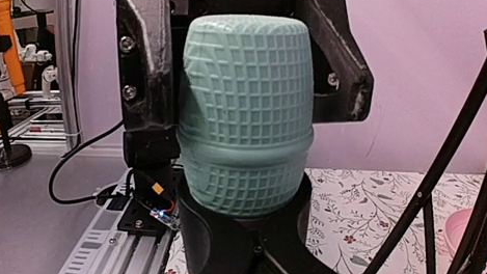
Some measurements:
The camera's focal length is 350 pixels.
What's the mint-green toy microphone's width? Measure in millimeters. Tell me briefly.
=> Around 40 mm across.
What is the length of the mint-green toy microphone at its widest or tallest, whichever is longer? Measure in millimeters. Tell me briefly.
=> It's about 60 mm long.
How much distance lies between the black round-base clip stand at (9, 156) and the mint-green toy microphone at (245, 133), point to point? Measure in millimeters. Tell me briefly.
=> About 763 mm.
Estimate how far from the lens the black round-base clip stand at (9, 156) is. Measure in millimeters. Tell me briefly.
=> The camera is 631 mm from the black round-base clip stand at (9, 156).
